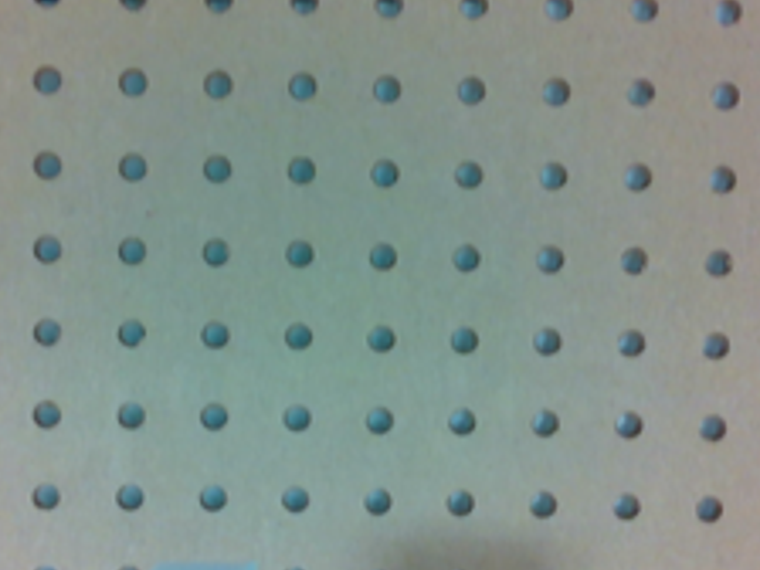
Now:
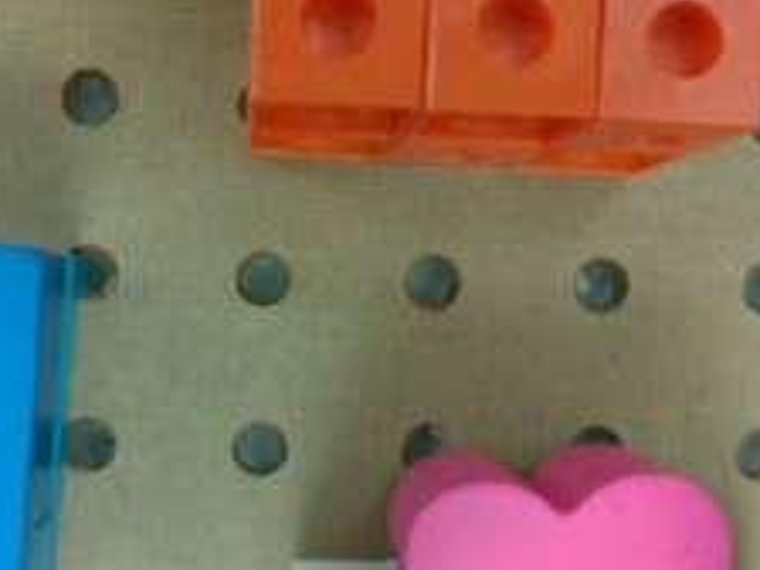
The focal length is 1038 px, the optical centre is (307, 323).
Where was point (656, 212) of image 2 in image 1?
out of view
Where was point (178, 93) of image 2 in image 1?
out of view
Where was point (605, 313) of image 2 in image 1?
out of view
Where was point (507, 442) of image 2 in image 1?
out of view
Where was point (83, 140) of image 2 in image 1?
out of view
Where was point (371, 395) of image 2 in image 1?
out of view
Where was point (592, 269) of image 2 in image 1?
out of view
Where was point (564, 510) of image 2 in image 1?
out of view
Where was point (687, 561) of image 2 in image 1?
out of view
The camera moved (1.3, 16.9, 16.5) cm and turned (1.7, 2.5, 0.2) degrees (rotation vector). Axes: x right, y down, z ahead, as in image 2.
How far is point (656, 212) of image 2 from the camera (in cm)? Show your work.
Match in image 1: out of view, so can't triangulate
Estimated depth ≈ 15.3 cm
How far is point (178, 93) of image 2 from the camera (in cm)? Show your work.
Match in image 1: out of view, so can't triangulate
Estimated depth ≈ 14.8 cm
